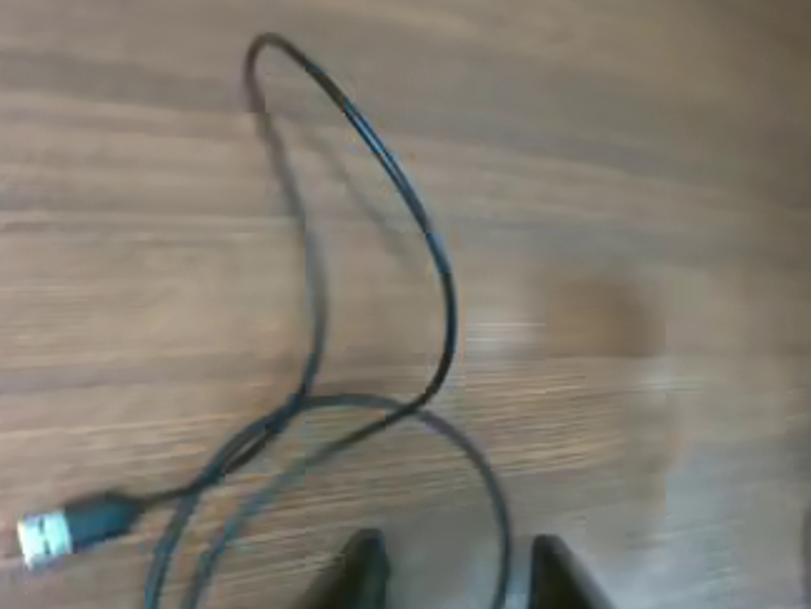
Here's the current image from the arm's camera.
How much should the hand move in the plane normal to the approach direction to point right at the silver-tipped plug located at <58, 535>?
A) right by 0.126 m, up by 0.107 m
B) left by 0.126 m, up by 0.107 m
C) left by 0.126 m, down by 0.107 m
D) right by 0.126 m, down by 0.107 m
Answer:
C
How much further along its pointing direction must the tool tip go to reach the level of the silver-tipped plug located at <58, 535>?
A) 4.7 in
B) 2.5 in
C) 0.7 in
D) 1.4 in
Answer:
A
